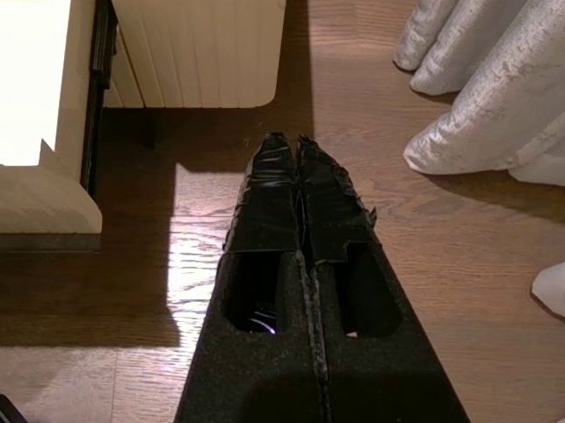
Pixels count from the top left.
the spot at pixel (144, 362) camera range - 25.9 inches
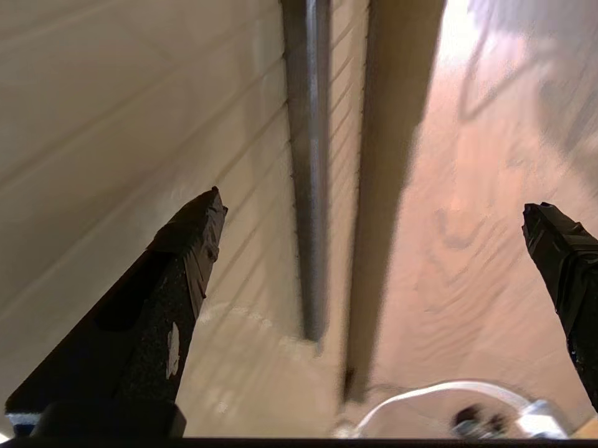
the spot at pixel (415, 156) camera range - 19.3 inches
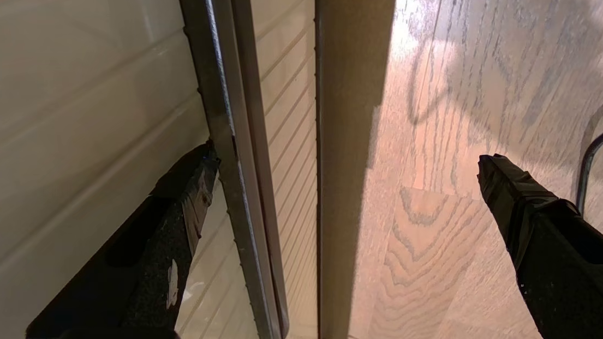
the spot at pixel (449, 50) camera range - 13.6 inches
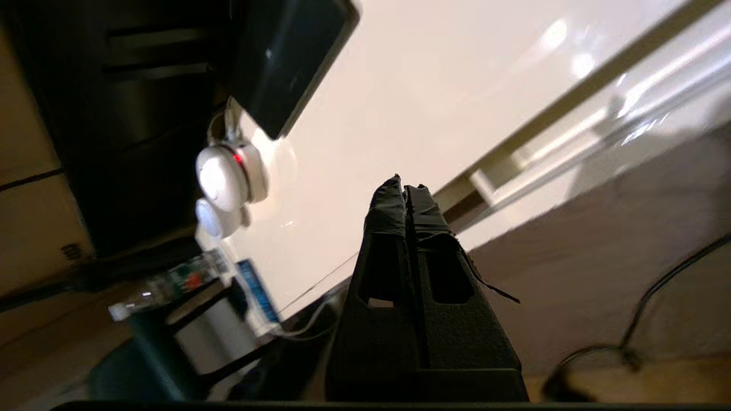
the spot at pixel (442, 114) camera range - 11.3 inches
